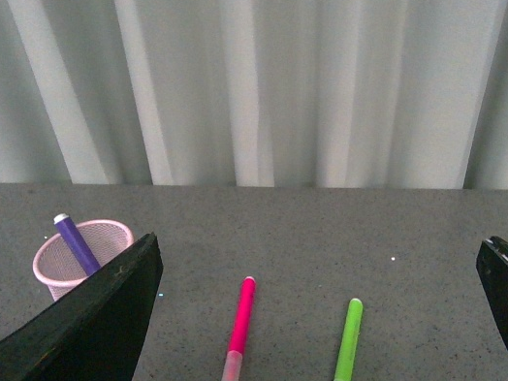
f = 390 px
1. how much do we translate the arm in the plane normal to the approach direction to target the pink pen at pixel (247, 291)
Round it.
Needs 5 centimetres left and 28 centimetres down to point at the pink pen at pixel (247, 291).
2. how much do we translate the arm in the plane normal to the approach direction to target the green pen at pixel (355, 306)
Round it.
Needs 7 centimetres right and 28 centimetres down to point at the green pen at pixel (355, 306).
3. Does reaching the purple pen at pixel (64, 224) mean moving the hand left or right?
Left, no doubt.
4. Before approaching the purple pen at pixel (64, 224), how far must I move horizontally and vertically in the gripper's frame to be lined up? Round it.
The in-plane displacement from the gripper axis to the purple pen at pixel (64, 224) amounts to 23 centimetres left and 19 centimetres down.
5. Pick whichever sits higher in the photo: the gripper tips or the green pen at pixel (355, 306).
In the photo, the gripper tips appear higher than the green pen at pixel (355, 306).
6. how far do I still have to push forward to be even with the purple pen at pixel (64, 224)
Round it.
23 centimetres along the approach axis.
